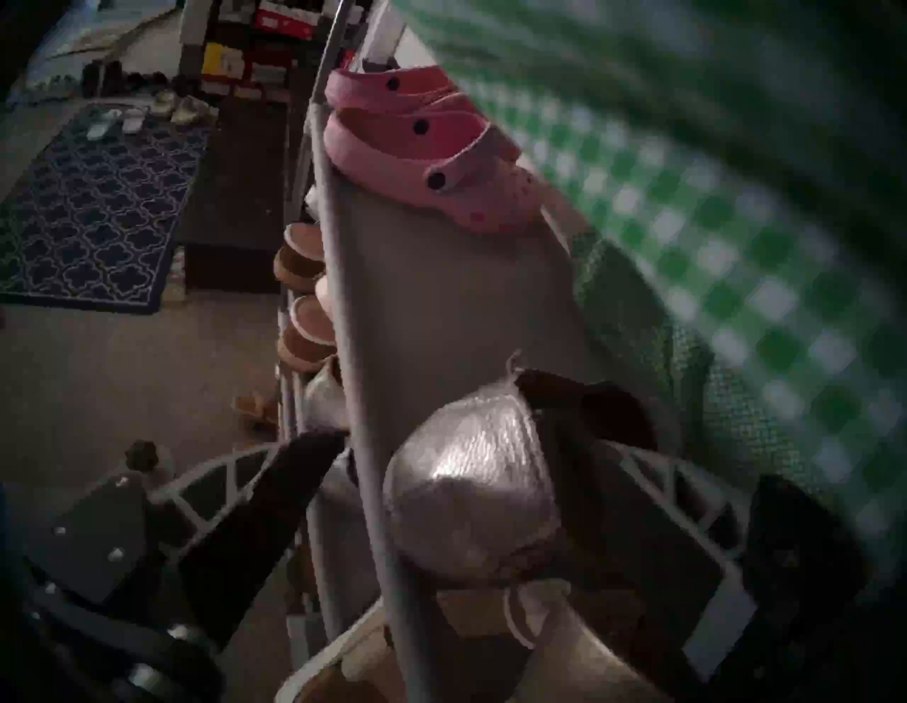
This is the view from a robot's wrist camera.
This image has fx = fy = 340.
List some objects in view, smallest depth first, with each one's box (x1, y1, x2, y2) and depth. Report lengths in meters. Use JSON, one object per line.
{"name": "shoe rack", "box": [291, 2, 630, 702], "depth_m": 0.230}
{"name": "pink clog", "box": [324, 108, 542, 233], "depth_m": 0.274}
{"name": "metallic silver shoe", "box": [301, 355, 350, 431], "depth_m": 0.295}
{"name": "brown slipper", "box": [290, 296, 336, 345], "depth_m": 0.302}
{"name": "brown slipper", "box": [277, 325, 336, 373], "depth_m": 0.319}
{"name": "pink clog", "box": [325, 66, 457, 113], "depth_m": 0.362}
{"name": "brown slipper", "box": [284, 223, 324, 262], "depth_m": 0.365}
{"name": "brown slipper", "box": [274, 244, 325, 293], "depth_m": 0.378}
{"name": "tan sandal", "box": [231, 392, 278, 426], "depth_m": 0.756}

